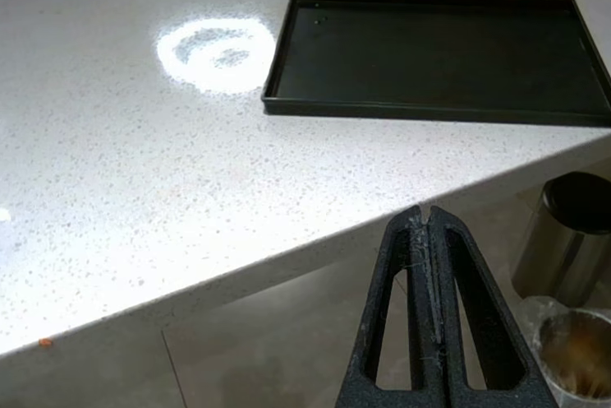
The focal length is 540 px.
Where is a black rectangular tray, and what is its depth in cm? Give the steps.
Position in the image: (388, 55)
Opposite edges: (277, 50), (602, 62)
Apparent size = √((602 − 277)² + (62 − 50)²) = 325 px
Real size ≈ 36.2 cm
Depth = focal length × real size ÷ apparent size = 540 × 36.2 ÷ 325 = 60.1 cm
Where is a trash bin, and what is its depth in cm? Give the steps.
Position in the image: (581, 215)
Opposite edges: (529, 224), (608, 256)
Apparent size = √((608 − 529)² + (256 − 224)²) = 85 px
Real size ≈ 19.7 cm
Depth = focal length × real size ÷ apparent size = 540 × 19.7 ÷ 85 = 125.2 cm
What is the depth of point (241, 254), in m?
0.41
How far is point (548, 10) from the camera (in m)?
0.67
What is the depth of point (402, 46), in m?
0.61
